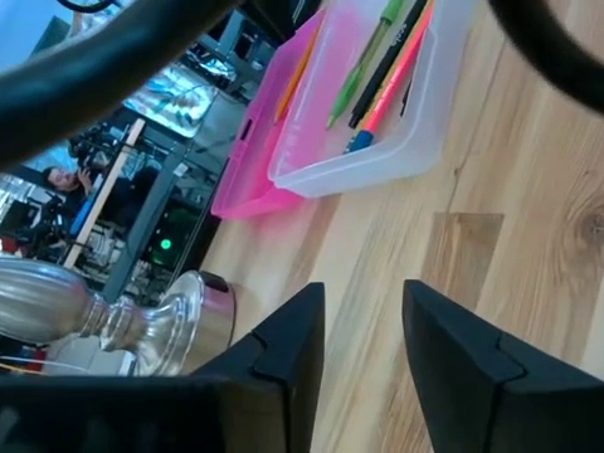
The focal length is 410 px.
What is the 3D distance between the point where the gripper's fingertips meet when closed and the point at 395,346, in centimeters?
9.3

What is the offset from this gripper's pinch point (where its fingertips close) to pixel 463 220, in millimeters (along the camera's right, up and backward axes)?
(59, 23, -79)

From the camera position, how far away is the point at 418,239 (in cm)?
20.7

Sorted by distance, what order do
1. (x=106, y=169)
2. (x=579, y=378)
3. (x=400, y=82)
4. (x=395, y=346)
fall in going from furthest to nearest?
(x=106, y=169), (x=400, y=82), (x=395, y=346), (x=579, y=378)

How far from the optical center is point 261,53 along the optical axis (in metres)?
3.50

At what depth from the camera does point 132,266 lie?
8.854 ft

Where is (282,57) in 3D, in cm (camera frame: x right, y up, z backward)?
(-2.1, 19.3, -46.8)

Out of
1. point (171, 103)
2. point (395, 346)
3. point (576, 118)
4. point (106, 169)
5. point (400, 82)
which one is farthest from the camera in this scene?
point (171, 103)

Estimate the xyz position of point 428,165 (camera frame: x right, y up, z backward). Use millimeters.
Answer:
(70, 33, -220)

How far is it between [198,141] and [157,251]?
1290 mm

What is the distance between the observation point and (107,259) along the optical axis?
275.5 cm

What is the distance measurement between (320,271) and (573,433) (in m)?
0.23

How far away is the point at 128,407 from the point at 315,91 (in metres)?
0.32

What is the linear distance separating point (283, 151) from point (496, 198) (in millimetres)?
173

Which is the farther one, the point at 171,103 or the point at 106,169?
the point at 171,103

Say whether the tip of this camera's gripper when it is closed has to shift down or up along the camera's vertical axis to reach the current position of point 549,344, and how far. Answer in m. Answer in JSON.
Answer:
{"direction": "down", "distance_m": 0.020}

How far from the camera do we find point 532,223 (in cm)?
15.8

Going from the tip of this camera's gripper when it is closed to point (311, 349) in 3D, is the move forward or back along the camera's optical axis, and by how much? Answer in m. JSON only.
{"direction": "back", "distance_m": 0.031}

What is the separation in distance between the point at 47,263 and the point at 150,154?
271.1 centimetres

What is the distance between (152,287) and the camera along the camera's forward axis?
292.6 centimetres

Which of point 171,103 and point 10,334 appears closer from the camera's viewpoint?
point 10,334

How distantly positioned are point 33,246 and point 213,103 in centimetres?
180.3

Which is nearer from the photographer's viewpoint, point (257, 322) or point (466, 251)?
point (466, 251)

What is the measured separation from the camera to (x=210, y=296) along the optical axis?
34.5 cm

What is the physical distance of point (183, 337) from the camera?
327 mm

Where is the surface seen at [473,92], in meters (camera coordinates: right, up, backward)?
(0.095, 0.074, -0.219)

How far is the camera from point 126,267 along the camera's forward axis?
2718mm
